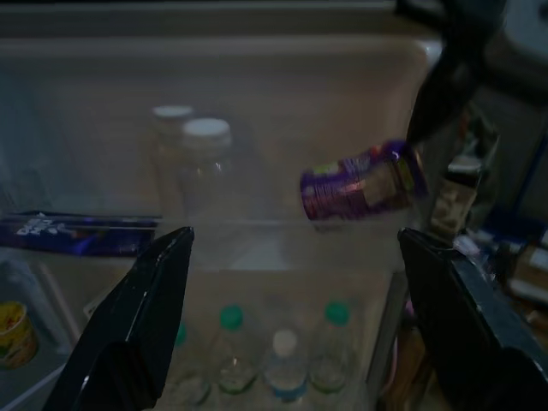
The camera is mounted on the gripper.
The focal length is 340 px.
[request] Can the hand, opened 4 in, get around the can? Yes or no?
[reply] Yes
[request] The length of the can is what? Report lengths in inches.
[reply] 3.7 in
